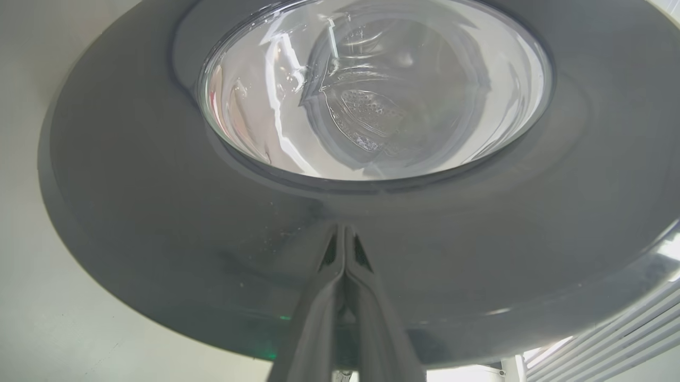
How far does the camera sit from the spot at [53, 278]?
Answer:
42.6 cm
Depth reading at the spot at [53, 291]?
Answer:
43.0 cm
